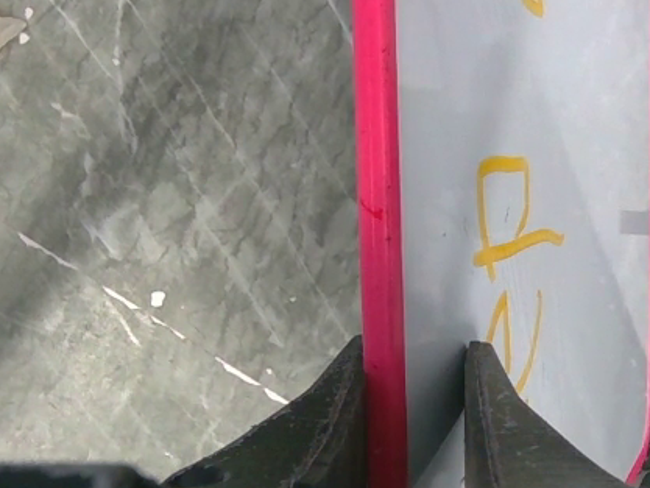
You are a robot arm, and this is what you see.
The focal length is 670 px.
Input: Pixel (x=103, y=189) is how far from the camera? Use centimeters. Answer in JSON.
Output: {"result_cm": 31.8}
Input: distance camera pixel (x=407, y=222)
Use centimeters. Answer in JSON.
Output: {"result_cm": 12.1}
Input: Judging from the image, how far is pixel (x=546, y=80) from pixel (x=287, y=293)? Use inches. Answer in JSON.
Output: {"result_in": 7.2}
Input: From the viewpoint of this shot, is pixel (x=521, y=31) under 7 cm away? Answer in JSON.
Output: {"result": false}
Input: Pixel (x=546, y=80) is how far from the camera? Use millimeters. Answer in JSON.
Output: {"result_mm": 180}
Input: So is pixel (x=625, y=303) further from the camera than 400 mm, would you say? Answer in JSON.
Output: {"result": false}
